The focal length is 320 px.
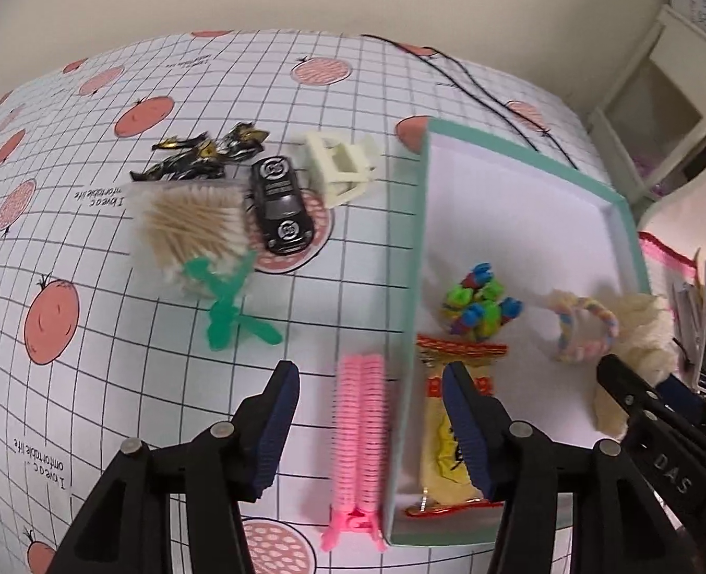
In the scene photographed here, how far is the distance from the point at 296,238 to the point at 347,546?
0.181m

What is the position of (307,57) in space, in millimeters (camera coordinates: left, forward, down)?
(56, 301, -266)

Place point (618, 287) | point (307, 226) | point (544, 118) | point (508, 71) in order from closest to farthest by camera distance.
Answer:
1. point (307, 226)
2. point (618, 287)
3. point (544, 118)
4. point (508, 71)

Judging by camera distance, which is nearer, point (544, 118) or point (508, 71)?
point (544, 118)

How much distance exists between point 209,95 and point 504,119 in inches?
12.43

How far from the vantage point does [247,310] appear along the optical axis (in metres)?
0.180

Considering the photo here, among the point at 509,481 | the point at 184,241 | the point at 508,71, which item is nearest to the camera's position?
the point at 509,481

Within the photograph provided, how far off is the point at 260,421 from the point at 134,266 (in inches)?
6.54

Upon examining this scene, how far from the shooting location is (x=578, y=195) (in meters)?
0.256

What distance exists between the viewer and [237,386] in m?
0.163

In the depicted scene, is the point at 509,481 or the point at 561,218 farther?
the point at 561,218

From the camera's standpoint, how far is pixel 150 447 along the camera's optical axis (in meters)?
0.140

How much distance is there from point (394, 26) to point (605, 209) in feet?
1.254

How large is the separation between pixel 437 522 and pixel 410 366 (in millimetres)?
94

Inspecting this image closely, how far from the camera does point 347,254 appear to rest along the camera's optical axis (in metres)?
0.204

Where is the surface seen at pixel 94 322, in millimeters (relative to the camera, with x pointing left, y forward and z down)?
(173, 161, 23)

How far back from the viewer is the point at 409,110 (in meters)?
0.276

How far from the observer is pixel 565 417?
173mm

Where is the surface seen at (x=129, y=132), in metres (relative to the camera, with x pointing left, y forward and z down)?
(0.219, 0.228, -0.148)

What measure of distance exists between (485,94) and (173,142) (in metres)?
0.344

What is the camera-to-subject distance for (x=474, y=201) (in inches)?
9.15

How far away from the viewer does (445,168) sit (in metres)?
0.242

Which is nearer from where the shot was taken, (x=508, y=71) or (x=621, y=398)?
(x=621, y=398)
